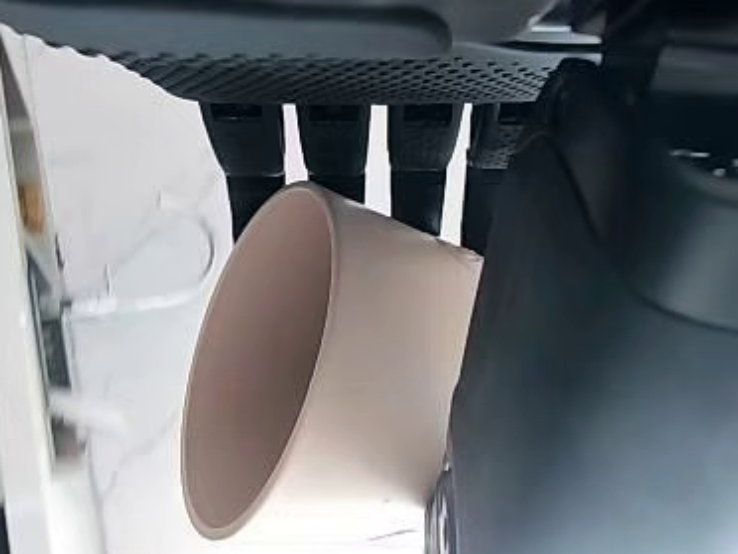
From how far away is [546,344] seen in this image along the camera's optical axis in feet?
0.207

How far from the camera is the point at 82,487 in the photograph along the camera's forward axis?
71.7cm

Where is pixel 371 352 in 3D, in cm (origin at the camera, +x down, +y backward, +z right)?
(1.3, -10.3, 0.1)

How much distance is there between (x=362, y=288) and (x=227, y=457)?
0.057 metres

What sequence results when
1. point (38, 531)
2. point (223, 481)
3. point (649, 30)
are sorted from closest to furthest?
point (649, 30), point (223, 481), point (38, 531)

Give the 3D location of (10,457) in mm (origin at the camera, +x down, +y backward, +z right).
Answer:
(193, -681, -387)

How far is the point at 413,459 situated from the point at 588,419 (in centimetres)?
4.8

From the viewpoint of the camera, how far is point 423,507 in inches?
4.20

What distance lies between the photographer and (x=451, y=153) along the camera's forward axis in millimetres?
152

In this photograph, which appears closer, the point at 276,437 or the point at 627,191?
the point at 627,191

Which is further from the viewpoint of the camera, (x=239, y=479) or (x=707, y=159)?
(x=239, y=479)

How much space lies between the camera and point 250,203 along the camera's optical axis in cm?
15.9

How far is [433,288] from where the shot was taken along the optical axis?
0.382ft

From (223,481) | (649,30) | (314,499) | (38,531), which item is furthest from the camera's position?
(38,531)

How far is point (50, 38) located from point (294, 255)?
8.7 cm

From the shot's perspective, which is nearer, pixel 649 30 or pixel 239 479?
pixel 649 30

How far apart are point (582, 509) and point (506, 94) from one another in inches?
2.83

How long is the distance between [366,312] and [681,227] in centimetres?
6.3

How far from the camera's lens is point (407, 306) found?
112 mm

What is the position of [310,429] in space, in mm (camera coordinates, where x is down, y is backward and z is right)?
(24, -99, -9)

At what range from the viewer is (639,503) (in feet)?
0.213

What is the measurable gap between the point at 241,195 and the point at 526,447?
0.111m

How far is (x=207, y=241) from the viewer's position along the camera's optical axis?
4.352 ft
